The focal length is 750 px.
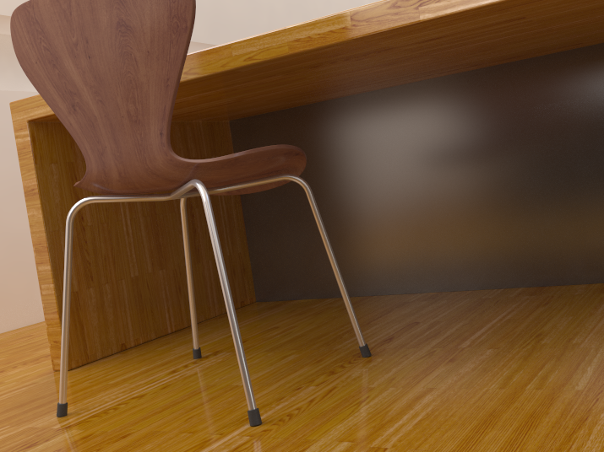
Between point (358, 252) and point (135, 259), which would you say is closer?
point (135, 259)

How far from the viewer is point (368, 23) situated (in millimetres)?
1199

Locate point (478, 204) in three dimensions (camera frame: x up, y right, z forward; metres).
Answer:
(0.05, 0.45, 1.89)

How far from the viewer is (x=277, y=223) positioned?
2216mm

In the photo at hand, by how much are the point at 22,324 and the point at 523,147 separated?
1.71m

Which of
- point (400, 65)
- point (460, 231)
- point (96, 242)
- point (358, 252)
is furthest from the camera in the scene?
point (358, 252)

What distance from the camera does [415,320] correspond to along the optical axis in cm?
165

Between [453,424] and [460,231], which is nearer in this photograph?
[453,424]

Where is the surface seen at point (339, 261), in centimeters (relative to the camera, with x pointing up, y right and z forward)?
(-10, 11, 212)

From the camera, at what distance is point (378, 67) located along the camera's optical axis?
157cm

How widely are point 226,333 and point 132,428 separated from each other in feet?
2.26

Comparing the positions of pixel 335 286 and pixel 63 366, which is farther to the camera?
pixel 335 286

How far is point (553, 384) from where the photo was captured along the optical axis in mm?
1060

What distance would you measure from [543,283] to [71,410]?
113 centimetres

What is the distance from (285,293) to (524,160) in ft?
2.66

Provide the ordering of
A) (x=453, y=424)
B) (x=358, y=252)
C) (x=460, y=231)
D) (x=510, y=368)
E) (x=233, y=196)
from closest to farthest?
(x=453, y=424)
(x=510, y=368)
(x=460, y=231)
(x=358, y=252)
(x=233, y=196)

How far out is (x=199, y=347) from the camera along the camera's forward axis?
5.67ft

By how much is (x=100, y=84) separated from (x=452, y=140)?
101 cm

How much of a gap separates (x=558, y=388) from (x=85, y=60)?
2.82ft

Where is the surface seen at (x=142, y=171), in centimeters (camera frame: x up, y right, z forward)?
(9, -25, 120)

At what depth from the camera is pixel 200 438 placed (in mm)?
1068

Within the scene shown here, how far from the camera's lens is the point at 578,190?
1755 mm

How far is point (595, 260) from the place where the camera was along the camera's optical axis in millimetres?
1755
